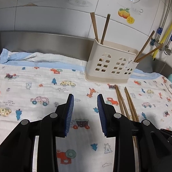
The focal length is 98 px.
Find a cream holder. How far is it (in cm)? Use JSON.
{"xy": [110, 64], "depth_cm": 32.2}
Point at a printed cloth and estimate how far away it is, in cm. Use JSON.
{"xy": [20, 96], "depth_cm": 22.1}
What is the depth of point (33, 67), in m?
0.334
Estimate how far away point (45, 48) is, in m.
0.371
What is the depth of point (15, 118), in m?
0.167
